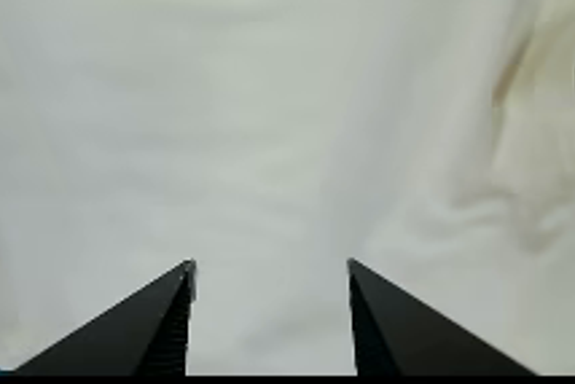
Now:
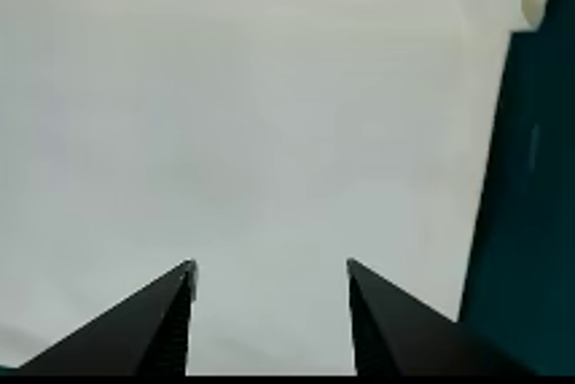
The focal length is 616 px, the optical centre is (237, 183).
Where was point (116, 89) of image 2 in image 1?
[160, 197]
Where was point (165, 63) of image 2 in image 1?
[206, 177]
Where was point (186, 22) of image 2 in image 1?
[229, 143]
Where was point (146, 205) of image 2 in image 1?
hidden
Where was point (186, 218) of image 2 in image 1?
[217, 318]
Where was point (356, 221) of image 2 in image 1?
hidden
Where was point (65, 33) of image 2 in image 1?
[116, 144]
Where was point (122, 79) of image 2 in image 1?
[165, 188]
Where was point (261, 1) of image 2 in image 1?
[298, 130]
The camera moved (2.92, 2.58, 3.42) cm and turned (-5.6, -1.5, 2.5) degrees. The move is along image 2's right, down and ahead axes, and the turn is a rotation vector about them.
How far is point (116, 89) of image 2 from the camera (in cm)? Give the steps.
In image 1: (160, 197)
Lens distortion: small
Corrected for the turn = (160, 197) rotated by (5.6, 1.5, -2.5) degrees = (176, 140)
Parallax in x = 176 − 116 = 60 px
Pixels from centre = 176 − 237 = -61 px
Depth = (focal length × move right − pixels from centre × move ahead) / parallax = (616 × 2.92 − (-61) × 3.42) / 60 = (1798.72 − (-208.62)) / 60 = 2007.34 / 60 = 33.5 cm
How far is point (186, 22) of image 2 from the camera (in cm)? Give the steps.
In image 1: (229, 143)
Lens distortion: small
Corrected for the turn = (229, 143) rotated by (5.6, 1.5, -2.5) degrees = (242, 82)
Parallax in y = 82 − 22 = 60 px
Pixels from centre = 82 − 183 = -101 px
Depth = (focal length × move down − pixels from centre × move ahead) / parallax = (616 × 2.58 − (-101) × 3.42) / 60 = (1589.28 − (-345.42)) / 60 = 1934.7 / 60 = 32.2 cm
